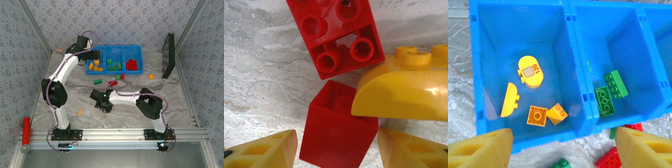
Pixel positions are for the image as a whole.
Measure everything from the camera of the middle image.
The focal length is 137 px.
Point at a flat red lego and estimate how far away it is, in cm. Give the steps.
Position in the image: (336, 35)
Edge pixels: (304, 40), (373, 19)
Apparent size = sqrt((373 - 304)^2 + (40 - 19)^2) = 72 px
Real size ≈ 3.0 cm
Depth = focal length * real size / apparent size = 137 * 3.0 / 72 = 5.7 cm
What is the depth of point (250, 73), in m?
0.101
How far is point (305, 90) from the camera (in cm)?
9.5
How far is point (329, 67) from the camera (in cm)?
6.2
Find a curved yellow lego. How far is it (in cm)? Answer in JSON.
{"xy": [399, 95], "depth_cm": 4.9}
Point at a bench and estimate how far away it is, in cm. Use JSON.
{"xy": [259, 70], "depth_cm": 9.8}
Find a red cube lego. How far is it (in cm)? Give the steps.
Position in the image: (336, 119)
Edge pixels: (306, 117), (373, 139)
Apparent size = sqrt((373 - 306)^2 + (139 - 117)^2) = 71 px
Real size ≈ 3.1 cm
Depth = focal length * real size / apparent size = 137 * 3.1 / 71 = 6.0 cm
